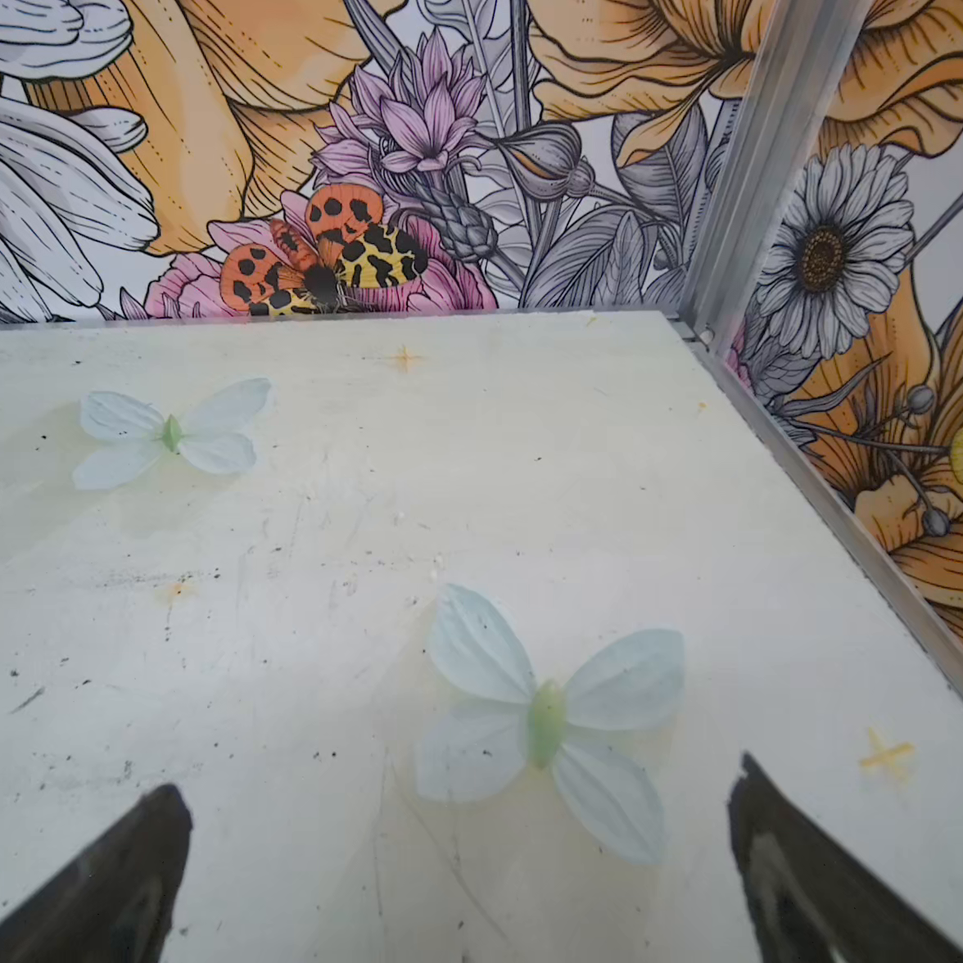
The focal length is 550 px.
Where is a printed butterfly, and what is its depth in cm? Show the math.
Location: (358, 255)
Edges: (225, 302), (385, 225)
Size in the image = sqrt((385 - 225)**2 + (302 - 225)**2) = 178 px
Real size ~ 13.4 cm
Depth = focal length * real size / size in the image = 550 * 13.4 / 178 = 41.4 cm
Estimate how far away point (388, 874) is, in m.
0.169
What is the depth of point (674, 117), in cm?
37.9
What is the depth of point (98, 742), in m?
0.192
